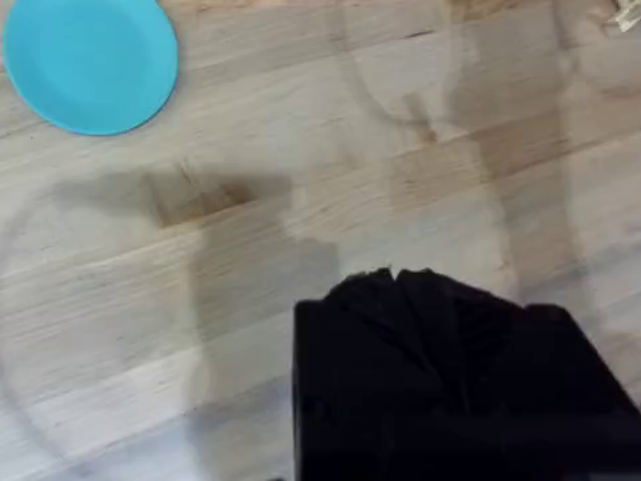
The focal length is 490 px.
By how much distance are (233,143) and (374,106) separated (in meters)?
0.121

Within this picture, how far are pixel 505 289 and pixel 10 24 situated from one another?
1.425 ft

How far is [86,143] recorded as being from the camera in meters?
0.335

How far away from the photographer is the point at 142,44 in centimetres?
34.1

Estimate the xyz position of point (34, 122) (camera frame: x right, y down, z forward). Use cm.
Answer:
(-19.9, -8.2, 32.5)

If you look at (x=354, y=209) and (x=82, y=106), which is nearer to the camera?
(x=82, y=106)

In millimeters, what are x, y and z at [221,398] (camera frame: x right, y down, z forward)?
(-77, 122, 367)

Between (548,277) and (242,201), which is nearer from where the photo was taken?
(242,201)

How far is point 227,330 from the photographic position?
368 mm

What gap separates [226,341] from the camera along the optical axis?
368 millimetres

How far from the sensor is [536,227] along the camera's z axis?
0.450 metres

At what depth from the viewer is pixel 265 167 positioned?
0.375 m

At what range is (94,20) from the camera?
332 mm

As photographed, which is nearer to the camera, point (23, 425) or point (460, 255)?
point (23, 425)

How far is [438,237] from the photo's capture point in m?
0.421

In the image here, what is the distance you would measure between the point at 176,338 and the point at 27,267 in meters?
0.116

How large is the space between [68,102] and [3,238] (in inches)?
4.12

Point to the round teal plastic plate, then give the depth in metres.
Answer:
[90,63], 0.332 metres
